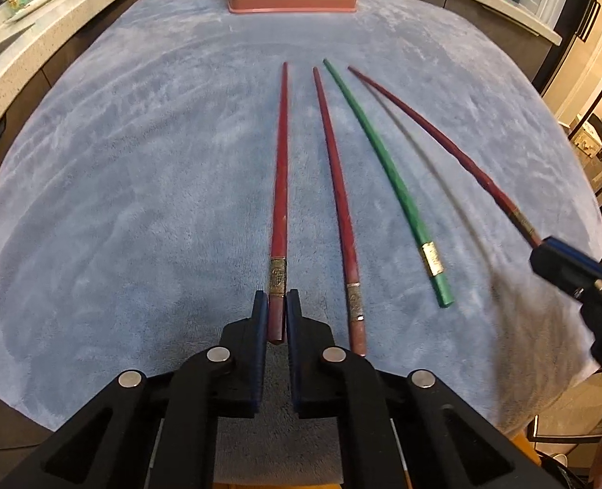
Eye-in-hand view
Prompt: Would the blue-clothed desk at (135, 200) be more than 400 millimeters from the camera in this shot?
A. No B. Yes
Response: A

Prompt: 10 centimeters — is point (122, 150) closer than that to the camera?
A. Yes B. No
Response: B

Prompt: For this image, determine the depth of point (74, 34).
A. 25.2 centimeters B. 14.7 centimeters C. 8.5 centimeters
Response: A

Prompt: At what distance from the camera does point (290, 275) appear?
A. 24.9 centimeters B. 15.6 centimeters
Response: B

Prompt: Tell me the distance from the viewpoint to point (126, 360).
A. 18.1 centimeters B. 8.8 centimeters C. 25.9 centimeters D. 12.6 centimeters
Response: D

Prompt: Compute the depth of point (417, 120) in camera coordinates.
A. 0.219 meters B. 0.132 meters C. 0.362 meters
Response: A

